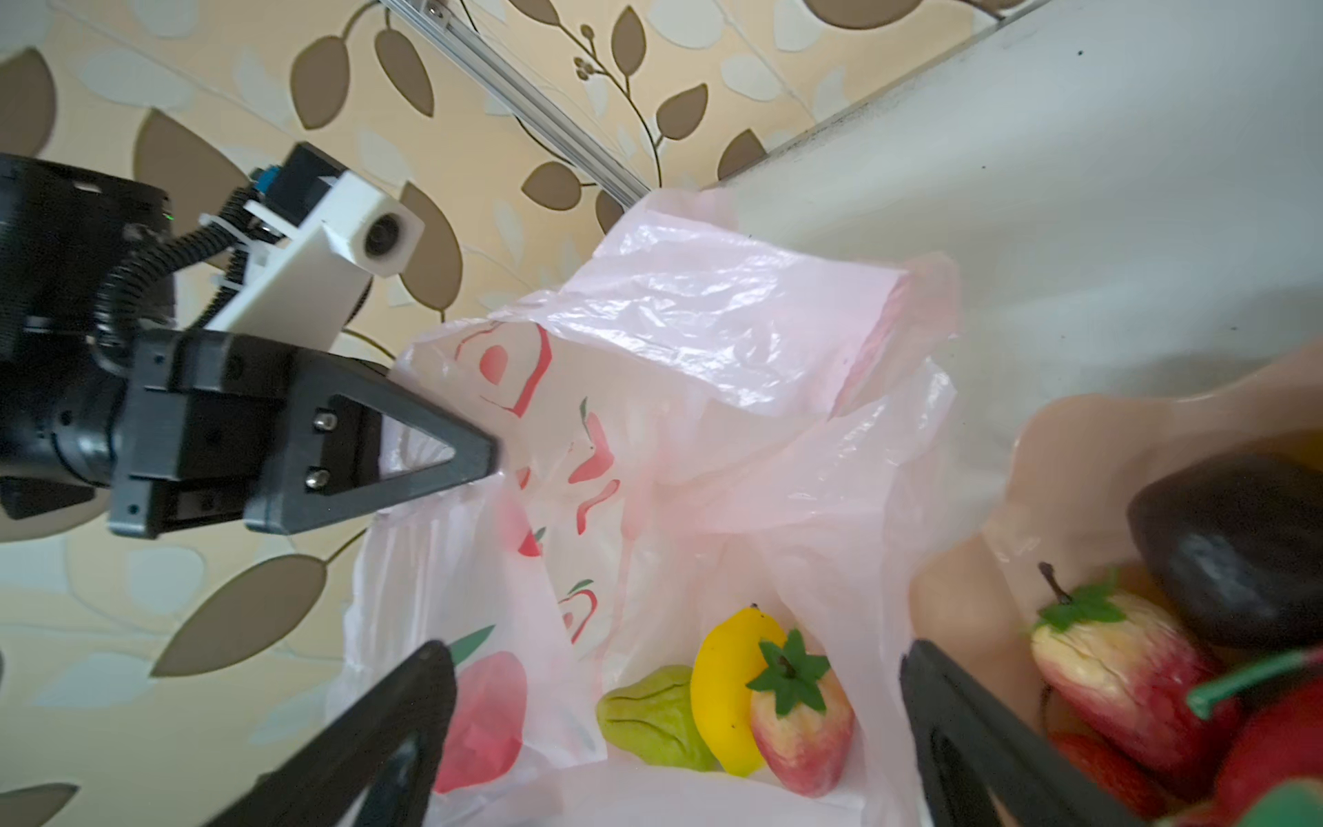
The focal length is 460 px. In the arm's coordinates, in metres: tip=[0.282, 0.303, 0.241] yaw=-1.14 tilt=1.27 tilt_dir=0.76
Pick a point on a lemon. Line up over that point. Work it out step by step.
Lemon: at (720, 672)
Where the gripper would land: (1014, 733)
Error right in the picture ≈ -0.135 m
Error up in the picture ≈ 0.035 m
Picture right, in the arm's axes = (cos(yaw), sin(yaw)) = (cos(-1.14), sin(-1.14)) = (0.418, -0.909)
Picture up, in the arm's axes = (-sin(yaw), cos(yaw)) = (0.909, 0.418)
Move = error right × picture right + error up × picture up = -0.135 × (0.418, -0.909) + 0.035 × (0.909, 0.418) = (-0.025, 0.137) m
New position = tip + move = (0.282, 0.303) + (-0.025, 0.137) = (0.257, 0.440) m
Distance to move = √((-0.025)² + 0.137²) = 0.139 m
Already lined up (within 0.02 m)? 0.139 ≥ 0.02, so no
